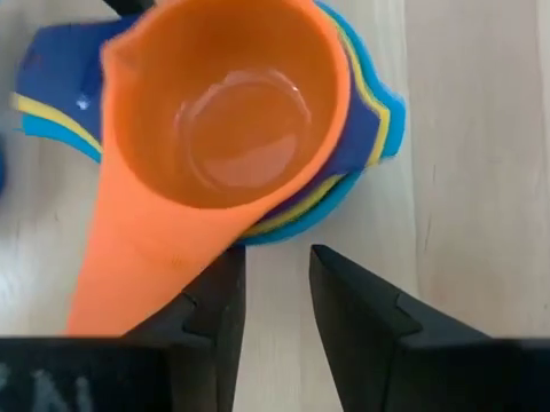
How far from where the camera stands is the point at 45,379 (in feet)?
0.107

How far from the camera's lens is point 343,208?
161 millimetres

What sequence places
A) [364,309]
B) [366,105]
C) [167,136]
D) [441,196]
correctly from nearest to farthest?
[364,309], [366,105], [167,136], [441,196]

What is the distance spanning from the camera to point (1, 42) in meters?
0.202

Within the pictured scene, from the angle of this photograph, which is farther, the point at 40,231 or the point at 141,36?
the point at 40,231

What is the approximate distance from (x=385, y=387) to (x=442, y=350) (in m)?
0.018

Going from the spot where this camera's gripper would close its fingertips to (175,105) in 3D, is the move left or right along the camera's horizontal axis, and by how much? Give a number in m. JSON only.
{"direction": "left", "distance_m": 0.035}

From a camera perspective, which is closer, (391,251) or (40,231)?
(391,251)

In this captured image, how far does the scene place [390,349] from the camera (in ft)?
0.207

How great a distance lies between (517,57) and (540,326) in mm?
104

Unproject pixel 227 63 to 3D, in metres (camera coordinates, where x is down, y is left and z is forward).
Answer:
(-0.048, 0.016, 0.124)

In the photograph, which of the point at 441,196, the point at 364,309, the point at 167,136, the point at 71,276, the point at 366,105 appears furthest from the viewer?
the point at 71,276

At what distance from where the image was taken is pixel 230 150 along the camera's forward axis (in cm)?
12.5

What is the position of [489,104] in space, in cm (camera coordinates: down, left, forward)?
(-4.0, -8.5, 15.4)

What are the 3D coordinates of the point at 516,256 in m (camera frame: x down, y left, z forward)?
(0.019, -0.091, 0.148)

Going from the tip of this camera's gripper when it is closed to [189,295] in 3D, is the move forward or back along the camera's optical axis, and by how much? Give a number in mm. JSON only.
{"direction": "back", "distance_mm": 38}

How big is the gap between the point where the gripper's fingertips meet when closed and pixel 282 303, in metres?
0.057

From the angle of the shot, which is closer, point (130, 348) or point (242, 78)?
point (130, 348)

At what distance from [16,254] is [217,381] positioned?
0.180 m

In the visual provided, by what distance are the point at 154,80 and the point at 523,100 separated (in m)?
0.140

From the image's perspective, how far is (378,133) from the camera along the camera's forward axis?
101 millimetres

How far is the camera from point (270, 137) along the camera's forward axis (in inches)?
4.81

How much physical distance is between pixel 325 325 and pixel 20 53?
0.224 meters

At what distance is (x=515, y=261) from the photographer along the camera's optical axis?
148 mm

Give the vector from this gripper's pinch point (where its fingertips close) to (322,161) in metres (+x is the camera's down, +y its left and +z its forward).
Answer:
(-0.030, -0.011, -0.014)

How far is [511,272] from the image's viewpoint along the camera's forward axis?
148 mm

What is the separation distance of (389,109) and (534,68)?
0.089 meters
